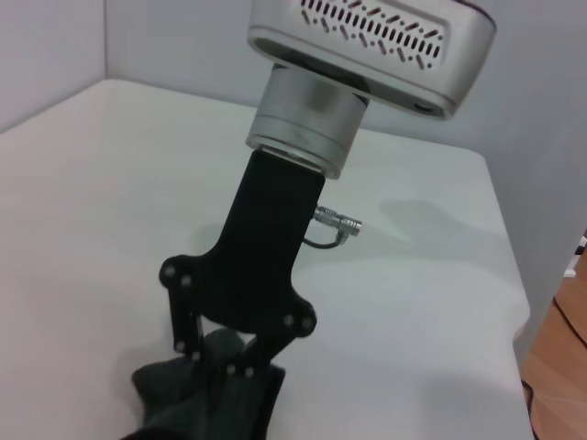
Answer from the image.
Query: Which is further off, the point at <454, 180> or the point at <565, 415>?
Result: the point at <565, 415>
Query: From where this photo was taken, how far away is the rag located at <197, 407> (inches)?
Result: about 12.5 inches
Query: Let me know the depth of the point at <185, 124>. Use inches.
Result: about 30.7 inches
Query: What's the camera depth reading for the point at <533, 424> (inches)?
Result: about 59.1 inches
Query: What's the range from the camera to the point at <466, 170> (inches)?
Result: about 30.6 inches
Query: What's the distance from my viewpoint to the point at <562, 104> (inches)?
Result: about 31.2 inches
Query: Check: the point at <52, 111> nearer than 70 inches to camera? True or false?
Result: true
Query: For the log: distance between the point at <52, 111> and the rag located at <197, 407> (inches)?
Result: about 22.0 inches
